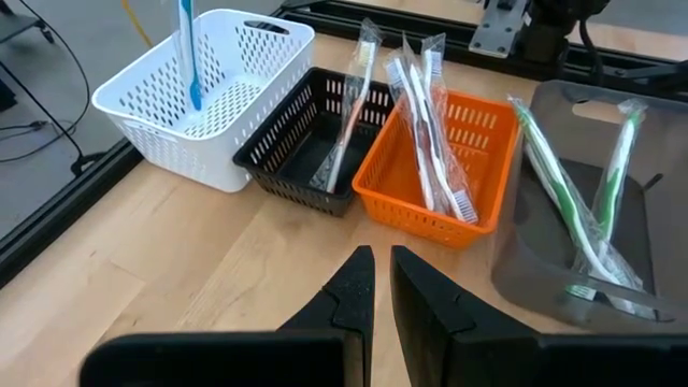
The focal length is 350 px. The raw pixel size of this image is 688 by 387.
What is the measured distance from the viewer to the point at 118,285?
0.294m

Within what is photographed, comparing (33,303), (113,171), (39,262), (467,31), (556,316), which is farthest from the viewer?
(467,31)

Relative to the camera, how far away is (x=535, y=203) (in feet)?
1.065

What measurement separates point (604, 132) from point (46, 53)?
2.886 meters

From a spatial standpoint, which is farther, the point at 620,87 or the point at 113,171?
the point at 620,87

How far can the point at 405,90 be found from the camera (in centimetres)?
33.3

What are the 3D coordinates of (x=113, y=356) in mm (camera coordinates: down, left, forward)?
(17, 24, 36)

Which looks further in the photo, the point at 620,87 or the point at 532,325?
the point at 620,87

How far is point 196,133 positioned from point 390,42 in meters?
0.293

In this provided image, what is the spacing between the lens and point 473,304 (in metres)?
0.068

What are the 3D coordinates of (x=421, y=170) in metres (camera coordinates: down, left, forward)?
(-0.024, -0.067, 0.312)

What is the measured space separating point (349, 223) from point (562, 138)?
0.731 ft

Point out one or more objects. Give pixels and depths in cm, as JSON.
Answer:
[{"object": "orange basket", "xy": [486, 161], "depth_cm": 35.7}, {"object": "black basket", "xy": [313, 141], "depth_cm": 38.7}, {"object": "grey bin", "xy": [540, 224], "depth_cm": 31.2}]

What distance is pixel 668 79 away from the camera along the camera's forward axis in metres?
0.379

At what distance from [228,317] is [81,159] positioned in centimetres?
170.8

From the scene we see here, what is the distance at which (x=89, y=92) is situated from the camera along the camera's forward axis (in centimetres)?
187.4

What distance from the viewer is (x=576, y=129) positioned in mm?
326

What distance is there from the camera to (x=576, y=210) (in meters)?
0.263
